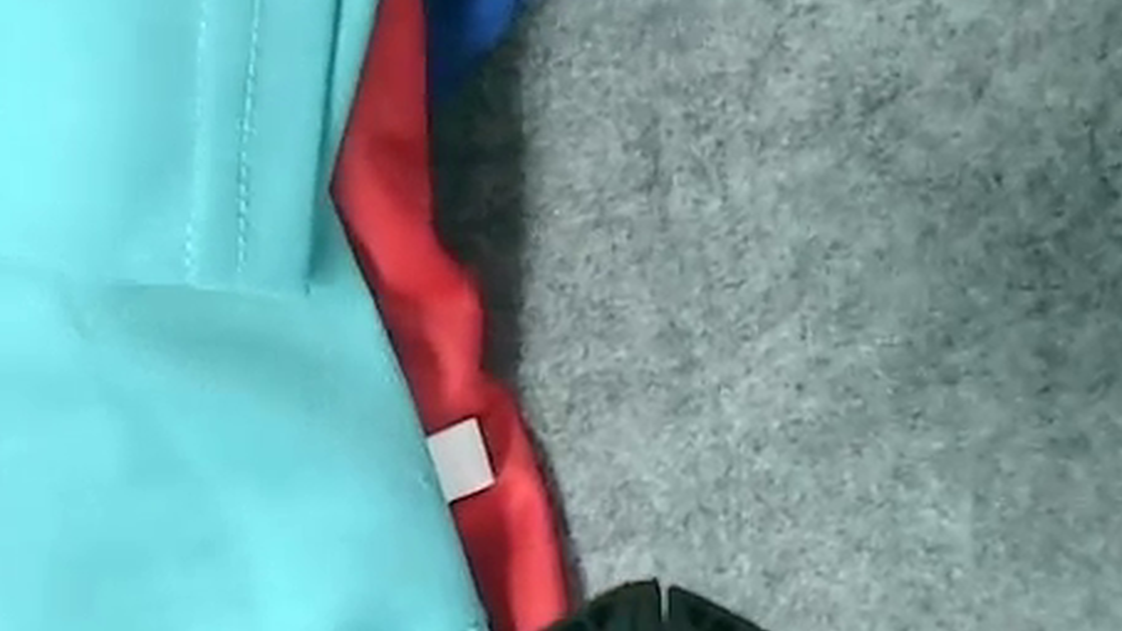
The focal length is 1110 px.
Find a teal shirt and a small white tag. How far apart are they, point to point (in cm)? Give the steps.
Teal shirt: pixel (204, 585), depth ≈ 19.6 cm
Small white tag: pixel (459, 449), depth ≈ 20.7 cm
Gap across the image ≈ 4.8 cm
Depth gap = 20.7 - 19.6 = 1.1 cm
Straight-line distance = √(gap across the image² + depth gap²) = √(4.8² + 1.1²) = 4.9 cm
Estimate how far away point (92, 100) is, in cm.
15.7
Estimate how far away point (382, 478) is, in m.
0.19
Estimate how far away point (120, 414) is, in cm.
17.9
